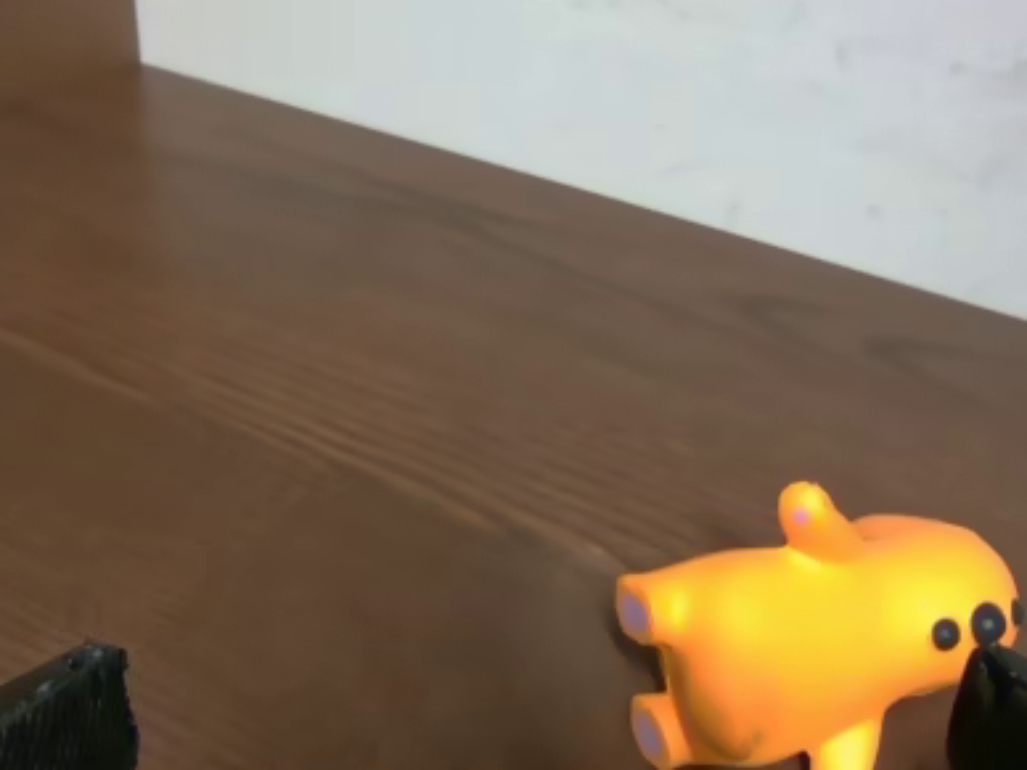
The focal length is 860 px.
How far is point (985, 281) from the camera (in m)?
0.572
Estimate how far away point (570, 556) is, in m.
0.337
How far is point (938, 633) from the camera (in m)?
0.260
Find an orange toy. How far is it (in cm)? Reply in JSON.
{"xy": [816, 628], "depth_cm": 24.5}
